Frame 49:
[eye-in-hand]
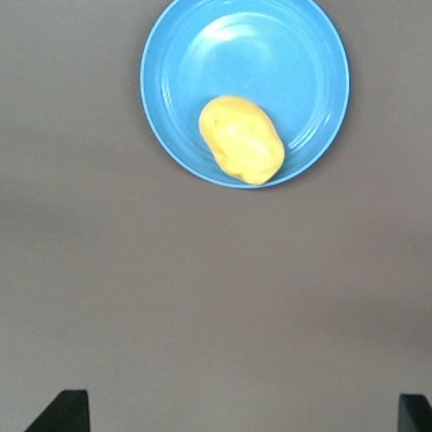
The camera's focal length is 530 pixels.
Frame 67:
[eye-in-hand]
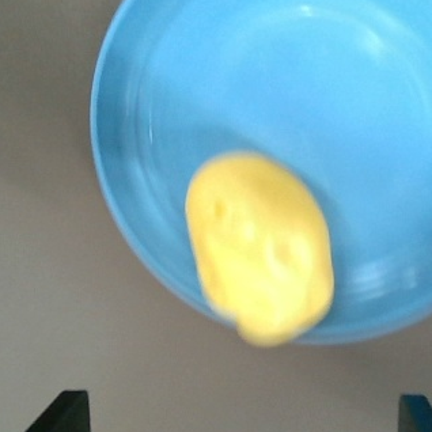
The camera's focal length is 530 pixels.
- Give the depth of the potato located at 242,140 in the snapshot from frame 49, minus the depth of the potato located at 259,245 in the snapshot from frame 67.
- 258 mm
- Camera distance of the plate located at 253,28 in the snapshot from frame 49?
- 502 mm
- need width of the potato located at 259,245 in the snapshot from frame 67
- 61 mm
